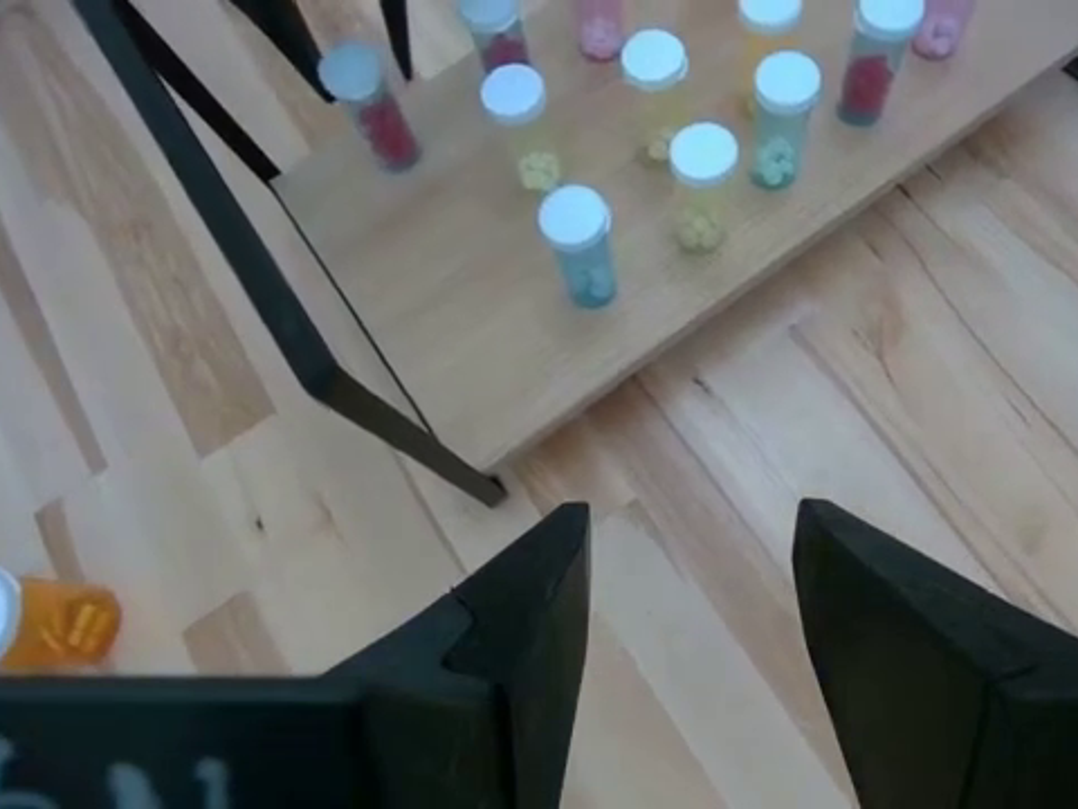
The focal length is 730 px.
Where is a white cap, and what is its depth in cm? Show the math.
Position in the image: (704, 144)
Edges: (670, 155), (737, 155)
Size in pixels = 737 - 670 = 67 px
True size ≈ 2.7 cm
Distance = focal length * true size / size in pixels = 730 * 2.7 / 67 = 29.4 cm
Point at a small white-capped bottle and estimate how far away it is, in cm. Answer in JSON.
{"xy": [515, 97], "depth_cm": 30.1}
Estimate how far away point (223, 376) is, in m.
0.39
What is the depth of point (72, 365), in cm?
40.0
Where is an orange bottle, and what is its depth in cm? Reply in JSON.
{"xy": [1, 621], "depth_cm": 29.2}
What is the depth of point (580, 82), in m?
0.38
